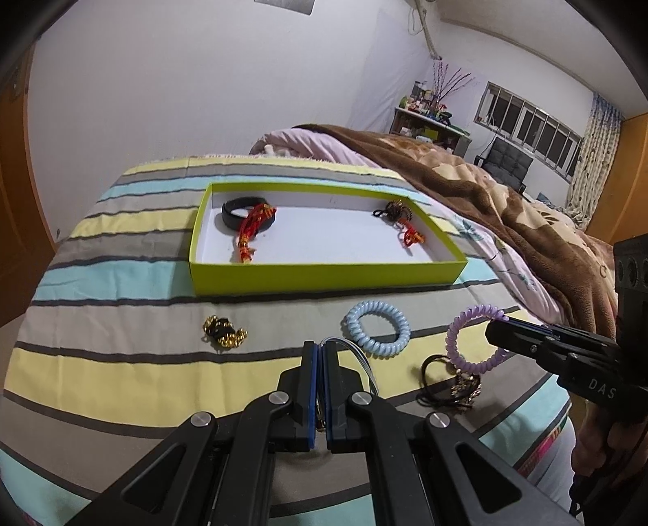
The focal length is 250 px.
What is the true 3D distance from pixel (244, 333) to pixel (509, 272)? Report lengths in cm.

Close to 61.0 centimeters.

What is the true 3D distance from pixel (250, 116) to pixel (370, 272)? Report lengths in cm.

Close to 138.6 centimeters.

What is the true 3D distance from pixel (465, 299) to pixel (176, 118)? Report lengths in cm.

Close to 133.1 centimeters.

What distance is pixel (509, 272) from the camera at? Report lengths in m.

About 0.494 meters.

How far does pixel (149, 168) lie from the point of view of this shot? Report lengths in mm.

Pixel (149, 168) sits about 360 millimeters away.

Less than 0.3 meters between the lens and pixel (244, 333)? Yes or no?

yes

